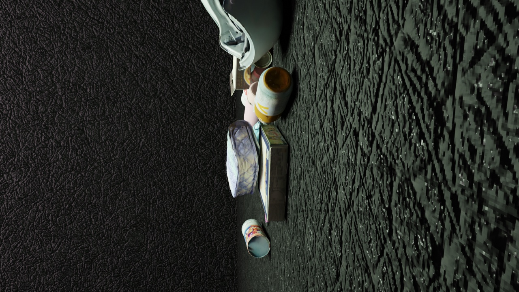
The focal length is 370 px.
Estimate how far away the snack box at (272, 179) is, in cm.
88.0
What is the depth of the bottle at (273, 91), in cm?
78.4
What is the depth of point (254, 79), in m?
1.091
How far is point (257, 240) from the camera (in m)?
1.154
